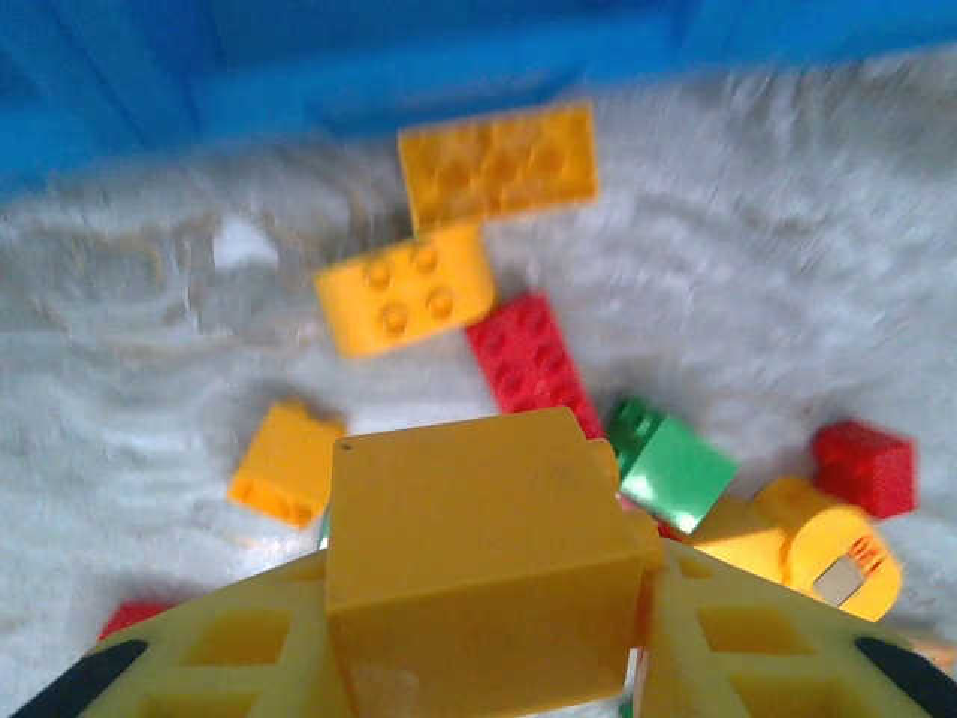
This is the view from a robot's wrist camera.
| farthest of the oblong orange-yellow brick at <497, 163> and the yellow brick at <479, 555> | The oblong orange-yellow brick |
| est. length of the green brick at <669, 468> | 4.9 centimetres |
| the oblong orange-yellow brick at <497, 163> grasp width | 3.2 centimetres |
| width of the green brick at <669, 468> | 3.4 centimetres |
| estimated 3D distance, the yellow brick at <479, 555> to the red brick at <531, 352> | 14.4 centimetres |
